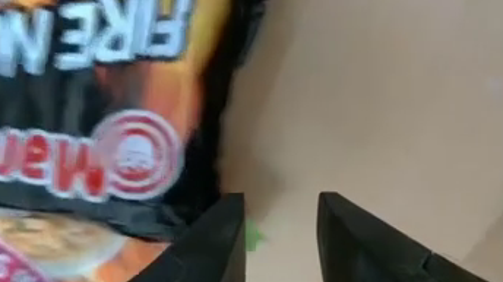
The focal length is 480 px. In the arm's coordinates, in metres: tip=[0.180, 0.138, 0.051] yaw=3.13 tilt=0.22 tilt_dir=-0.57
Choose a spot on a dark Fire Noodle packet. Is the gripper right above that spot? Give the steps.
Dark Fire Noodle packet: at (40, 27)
Where the gripper would land: (308, 148)
Offset right in the image ≈ -0.069 m
Offset up in the image ≈ 0.043 m
Image right, in the arm's axes = (cos(yaw), sin(yaw)) = (cos(3.13), sin(3.13)) = (-1.000, 0.012)
Image up, in the arm's axes = (-sin(yaw), cos(yaw)) = (-0.012, -1.000)
Move = offset right × image right + offset up × image up = -0.069 × (-1.000, 0.012) + 0.043 × (-0.012, -1.000) = (0.068, -0.044) m
Target = tip + move = (0.180, 0.138) + (0.068, -0.044) = (0.248, 0.094) m
Length of the move = √(0.068² + (-0.044)²) = 0.081 m
Lined up (within 0.02 m)? 0.081 ≥ 0.02, so no
